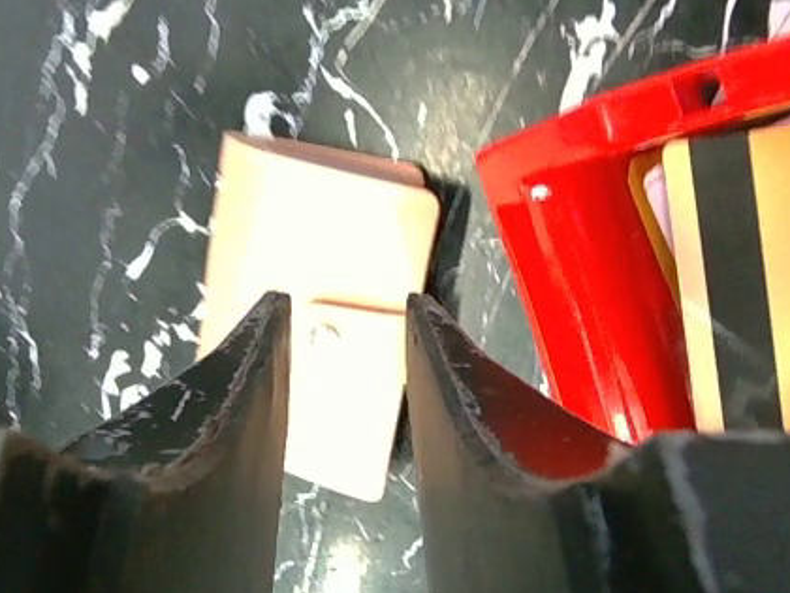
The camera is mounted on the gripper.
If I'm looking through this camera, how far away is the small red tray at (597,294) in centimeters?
17.1 centimetres
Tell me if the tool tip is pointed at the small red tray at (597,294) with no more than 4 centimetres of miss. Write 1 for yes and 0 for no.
0
